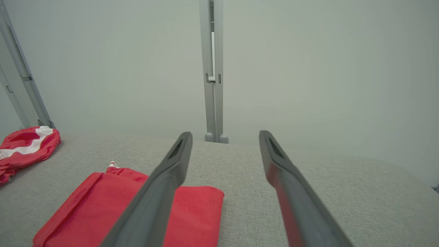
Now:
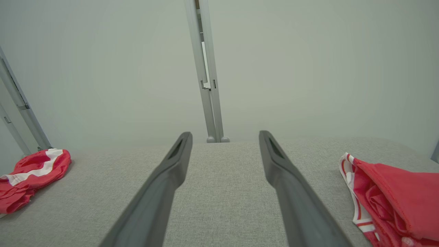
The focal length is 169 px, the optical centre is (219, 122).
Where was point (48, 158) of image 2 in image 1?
[38, 136]
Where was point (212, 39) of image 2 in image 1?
[222, 31]
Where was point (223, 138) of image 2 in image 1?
[222, 135]
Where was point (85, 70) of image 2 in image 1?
[89, 48]
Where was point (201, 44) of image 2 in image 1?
[211, 35]
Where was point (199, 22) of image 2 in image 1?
[210, 10]
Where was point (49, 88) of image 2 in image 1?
[52, 62]
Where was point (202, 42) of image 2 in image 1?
[212, 32]
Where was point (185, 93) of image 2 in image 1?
[188, 84]
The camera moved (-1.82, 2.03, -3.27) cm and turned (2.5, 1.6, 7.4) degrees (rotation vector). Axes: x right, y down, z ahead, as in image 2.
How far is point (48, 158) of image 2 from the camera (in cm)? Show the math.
Match in image 1: (38, 136)
Lens distortion: too large to triangulate
Depth ≈ 45.9 cm
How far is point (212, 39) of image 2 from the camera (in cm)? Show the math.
Match in image 1: (222, 31)
Lens distortion: small
Without the rotation = (222, 31) rotated by (-2.5, -1.6, -7.4) degrees = (206, 41)
Disparity in x = 206 - 212 = -6 px, too small to triangulate
Depth ≈ 63.7 cm
